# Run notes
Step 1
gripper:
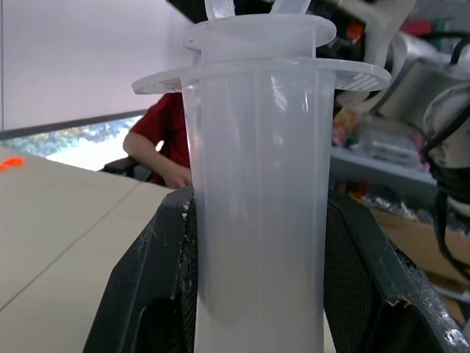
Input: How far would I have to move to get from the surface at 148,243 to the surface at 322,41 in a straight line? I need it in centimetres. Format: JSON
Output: {"answer_cm": 6.6}
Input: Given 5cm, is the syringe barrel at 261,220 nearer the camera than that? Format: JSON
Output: {"answer": false}
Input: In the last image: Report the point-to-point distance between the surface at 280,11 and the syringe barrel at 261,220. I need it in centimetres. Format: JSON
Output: {"answer_cm": 5.1}
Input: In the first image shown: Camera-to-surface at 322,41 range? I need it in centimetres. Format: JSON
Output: {"answer_cm": 8.7}
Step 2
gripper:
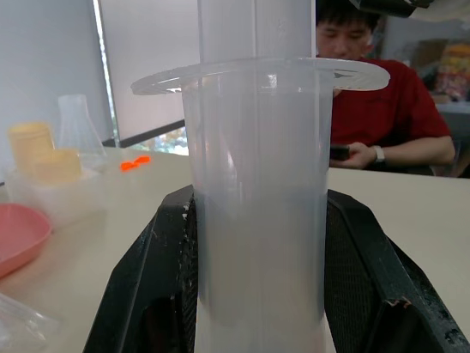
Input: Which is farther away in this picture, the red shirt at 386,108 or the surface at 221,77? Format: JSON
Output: {"answer": "red shirt at 386,108"}
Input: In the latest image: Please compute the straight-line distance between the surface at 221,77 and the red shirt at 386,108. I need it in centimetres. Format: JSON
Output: {"answer_cm": 100.7}
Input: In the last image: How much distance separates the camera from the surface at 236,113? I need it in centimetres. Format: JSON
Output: {"answer_cm": 7.4}
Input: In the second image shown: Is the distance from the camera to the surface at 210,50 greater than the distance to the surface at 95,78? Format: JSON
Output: {"answer": false}
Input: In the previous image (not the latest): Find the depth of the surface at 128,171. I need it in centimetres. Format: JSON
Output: {"answer_cm": 91.5}
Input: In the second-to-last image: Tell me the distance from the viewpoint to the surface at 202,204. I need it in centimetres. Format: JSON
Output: {"answer_cm": 8.4}
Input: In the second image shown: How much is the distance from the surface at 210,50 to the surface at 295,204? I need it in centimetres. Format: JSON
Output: {"answer_cm": 4.2}
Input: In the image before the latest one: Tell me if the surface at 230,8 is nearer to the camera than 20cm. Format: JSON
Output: {"answer": true}
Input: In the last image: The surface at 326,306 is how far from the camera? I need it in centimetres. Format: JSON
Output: {"answer_cm": 8.6}
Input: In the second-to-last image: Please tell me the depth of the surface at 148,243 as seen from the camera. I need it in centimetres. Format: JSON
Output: {"answer_cm": 7.2}
